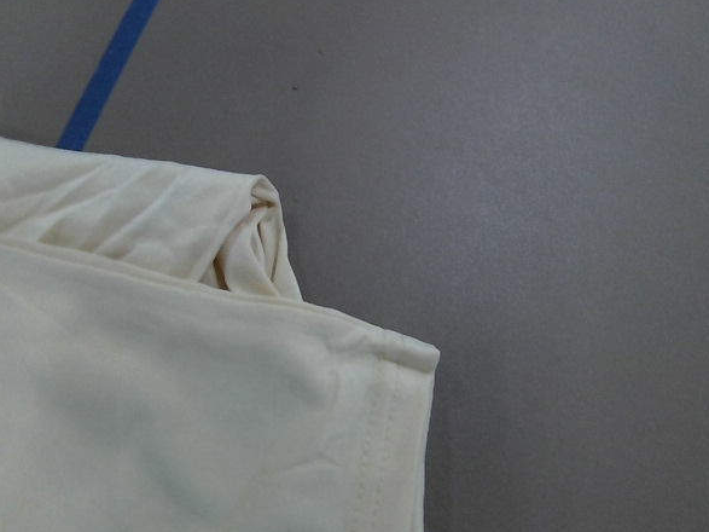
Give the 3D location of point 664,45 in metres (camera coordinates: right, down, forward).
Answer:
(0.150, -0.107, 0.271)

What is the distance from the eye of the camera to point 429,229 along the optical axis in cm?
23.1

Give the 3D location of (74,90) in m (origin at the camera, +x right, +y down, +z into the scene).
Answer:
(-0.115, -0.072, 0.228)

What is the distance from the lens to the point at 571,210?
0.24 meters

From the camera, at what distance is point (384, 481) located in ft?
0.65

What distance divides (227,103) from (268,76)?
22 mm

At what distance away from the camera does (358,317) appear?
0.714ft

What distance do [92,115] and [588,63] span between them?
222 mm

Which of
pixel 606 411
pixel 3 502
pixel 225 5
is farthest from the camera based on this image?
pixel 225 5

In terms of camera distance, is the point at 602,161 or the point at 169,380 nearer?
the point at 169,380

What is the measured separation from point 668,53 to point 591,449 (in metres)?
0.19

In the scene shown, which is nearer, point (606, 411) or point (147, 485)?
point (147, 485)

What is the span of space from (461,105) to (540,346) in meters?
0.11

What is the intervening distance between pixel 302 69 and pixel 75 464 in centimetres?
17.7

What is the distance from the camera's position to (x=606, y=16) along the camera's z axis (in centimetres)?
27.1

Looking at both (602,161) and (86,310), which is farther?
(602,161)

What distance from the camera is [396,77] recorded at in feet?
0.81

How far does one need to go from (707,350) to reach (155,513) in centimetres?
22.2

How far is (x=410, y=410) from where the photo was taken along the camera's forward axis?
206mm

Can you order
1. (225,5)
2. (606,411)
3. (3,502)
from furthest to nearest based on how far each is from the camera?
(225,5)
(606,411)
(3,502)

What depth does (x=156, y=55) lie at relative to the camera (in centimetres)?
23.6

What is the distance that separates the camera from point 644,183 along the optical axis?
24.9cm

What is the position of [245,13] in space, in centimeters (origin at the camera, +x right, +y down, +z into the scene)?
(-4.8, -11.2, 24.6)
